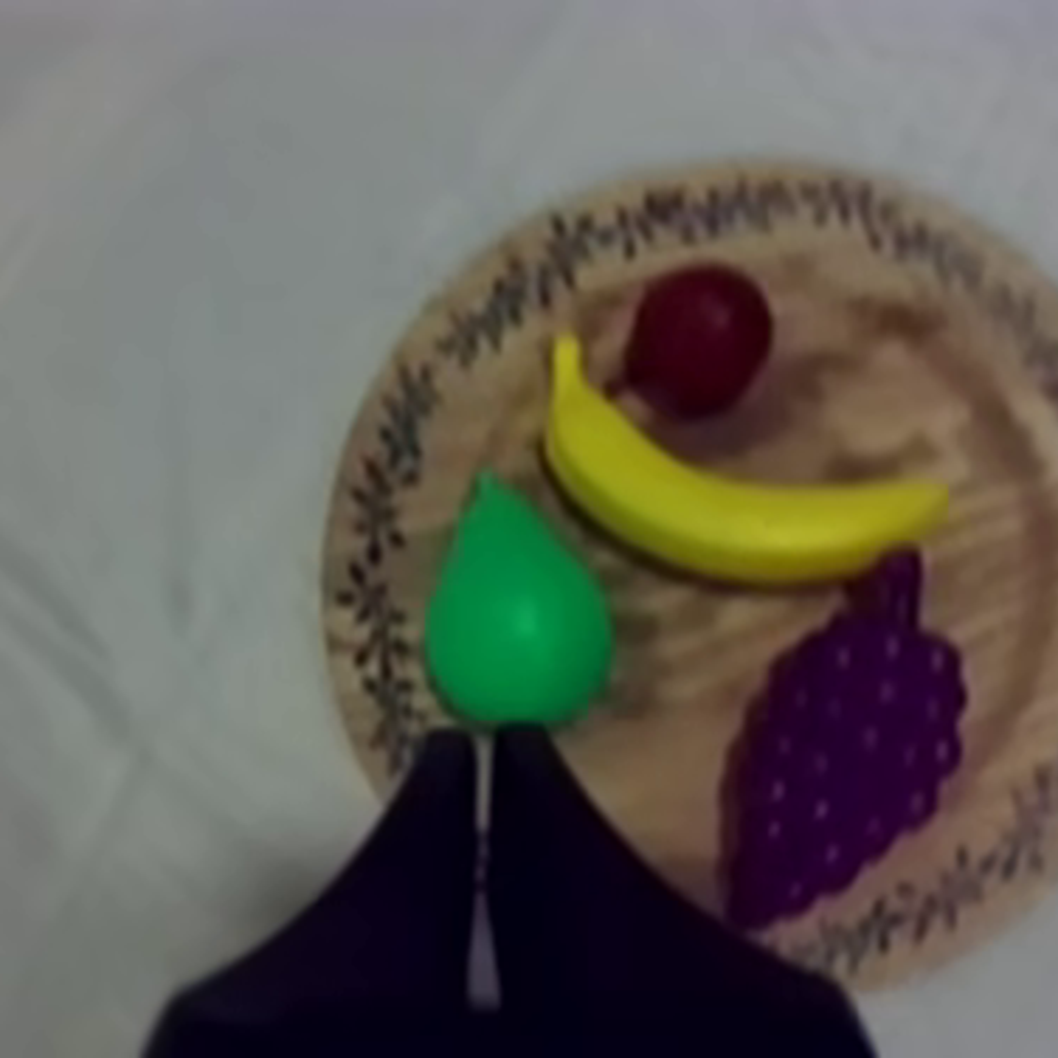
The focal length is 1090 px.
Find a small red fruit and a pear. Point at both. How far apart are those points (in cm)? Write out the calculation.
Small red fruit: pixel (702, 336), depth ≈ 37.0 cm
Pear: pixel (513, 628), depth ≈ 35.0 cm
Difference across the image ≈ 12.0 cm
Depth difference = 37.0 - 35.0 = 2.0 cm
Straight-line distance = √(difference across the image² + depth difference²) = √(12.0² + 2.0²) = 12.2 cm
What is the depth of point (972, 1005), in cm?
34.4
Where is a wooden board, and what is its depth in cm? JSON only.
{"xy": [1042, 353], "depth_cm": 36.9}
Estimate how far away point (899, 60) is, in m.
0.416
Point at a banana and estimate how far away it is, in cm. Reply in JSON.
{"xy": [730, 513], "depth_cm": 36.1}
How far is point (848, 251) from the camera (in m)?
0.397
